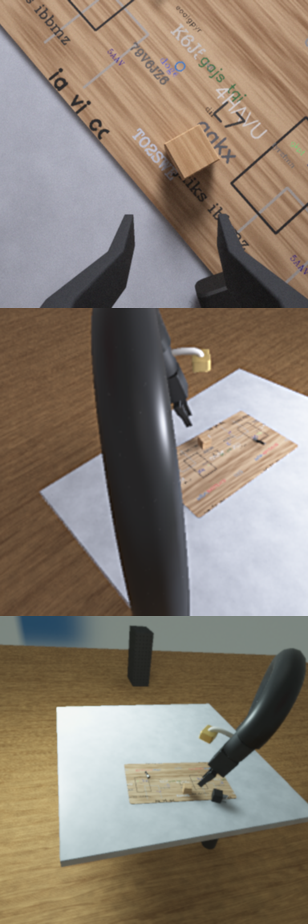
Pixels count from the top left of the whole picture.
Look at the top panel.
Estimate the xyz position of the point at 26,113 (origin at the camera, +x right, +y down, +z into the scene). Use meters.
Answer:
(-0.094, -0.030, 0.237)

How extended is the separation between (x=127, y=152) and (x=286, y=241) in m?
0.13

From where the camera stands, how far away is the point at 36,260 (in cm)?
22.4

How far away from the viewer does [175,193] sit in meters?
0.22

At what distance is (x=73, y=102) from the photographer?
0.763 feet

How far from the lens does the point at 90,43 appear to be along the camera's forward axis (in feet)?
0.78

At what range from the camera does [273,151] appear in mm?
221

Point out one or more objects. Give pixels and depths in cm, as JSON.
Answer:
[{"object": "cube", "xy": [191, 152], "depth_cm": 19.7}]

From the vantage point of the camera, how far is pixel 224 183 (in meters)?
0.22

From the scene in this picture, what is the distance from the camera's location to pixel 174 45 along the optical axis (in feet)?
0.77

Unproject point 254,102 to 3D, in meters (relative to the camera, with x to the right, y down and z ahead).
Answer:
(0.073, -0.038, 0.225)

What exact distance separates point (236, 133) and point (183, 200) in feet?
0.20

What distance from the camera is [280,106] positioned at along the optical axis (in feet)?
0.73

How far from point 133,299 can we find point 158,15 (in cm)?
20.8

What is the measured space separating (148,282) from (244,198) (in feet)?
0.29
